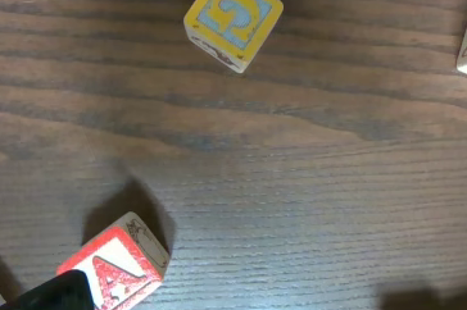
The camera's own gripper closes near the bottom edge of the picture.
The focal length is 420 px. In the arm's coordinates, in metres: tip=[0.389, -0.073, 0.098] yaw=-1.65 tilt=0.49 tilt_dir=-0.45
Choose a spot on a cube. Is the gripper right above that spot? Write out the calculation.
Cube: at (114, 272)
Where the gripper would land: (246, 217)
Offset right in the image ≈ -0.054 m
Offset up in the image ≈ -0.015 m
Image right, in the arm's axes = (cos(yaw), sin(yaw)) = (cos(-1.65), sin(-1.65)) = (-0.079, -0.997)
Image up, in the arm's axes = (-sin(yaw), cos(yaw)) = (0.997, -0.079)
Move = offset right * image right + offset up * image up = -0.054 * (-0.079, -0.997) + (-0.015) * (0.997, -0.079) = (-0.011, 0.055) m
Goal = tip + move = (0.389, -0.073) + (-0.011, 0.055) = (0.378, -0.018) m
Length of the move = sqrt((-0.011)^2 + 0.055^2) = 0.056 m
Lined up (within 0.02 m)? 0.056 >= 0.02, so no
